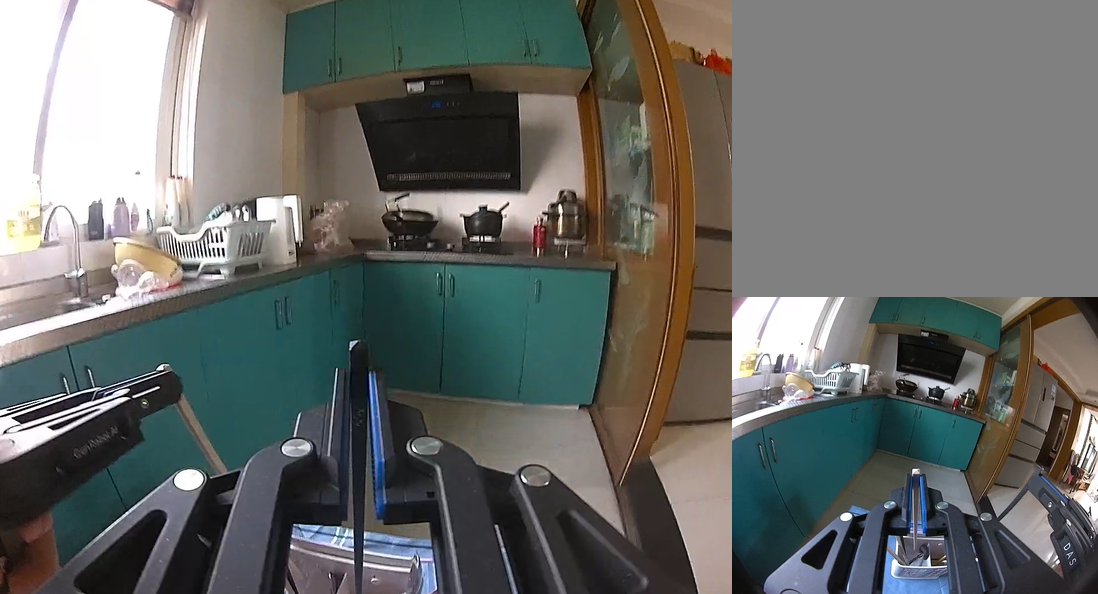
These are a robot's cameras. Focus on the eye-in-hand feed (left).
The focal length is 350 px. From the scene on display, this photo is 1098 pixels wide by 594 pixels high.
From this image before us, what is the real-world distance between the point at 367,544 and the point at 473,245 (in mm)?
1638

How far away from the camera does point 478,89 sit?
5.884ft

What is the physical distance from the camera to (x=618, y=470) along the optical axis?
0.998 meters

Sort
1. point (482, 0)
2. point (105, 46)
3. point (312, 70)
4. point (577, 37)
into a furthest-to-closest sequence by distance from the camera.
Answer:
point (312, 70) > point (482, 0) > point (577, 37) > point (105, 46)

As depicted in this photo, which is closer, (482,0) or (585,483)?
(585,483)

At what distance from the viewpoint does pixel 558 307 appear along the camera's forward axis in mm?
1512

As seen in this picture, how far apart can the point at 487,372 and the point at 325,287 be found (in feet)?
3.059

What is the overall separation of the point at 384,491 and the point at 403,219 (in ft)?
6.084

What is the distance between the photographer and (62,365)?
0.473m

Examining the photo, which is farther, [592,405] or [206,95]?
[592,405]

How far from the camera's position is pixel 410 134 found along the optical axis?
1841mm

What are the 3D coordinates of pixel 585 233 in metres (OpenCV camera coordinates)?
(1.278, -0.362, 1.752)

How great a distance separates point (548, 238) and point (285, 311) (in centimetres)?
156.3

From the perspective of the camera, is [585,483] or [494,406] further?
[494,406]

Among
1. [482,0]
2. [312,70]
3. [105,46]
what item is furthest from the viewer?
[312,70]

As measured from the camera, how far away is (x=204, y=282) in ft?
2.947

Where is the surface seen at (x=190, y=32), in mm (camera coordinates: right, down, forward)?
(-864, -1314, 1218)

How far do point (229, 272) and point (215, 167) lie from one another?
29.21 inches

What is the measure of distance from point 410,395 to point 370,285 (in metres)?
0.631

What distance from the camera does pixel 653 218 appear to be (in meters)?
0.955

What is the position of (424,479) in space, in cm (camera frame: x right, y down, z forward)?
(1.4, 4.2, 7.3)

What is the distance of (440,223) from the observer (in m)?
2.097

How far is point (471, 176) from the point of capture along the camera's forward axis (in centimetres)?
192.9
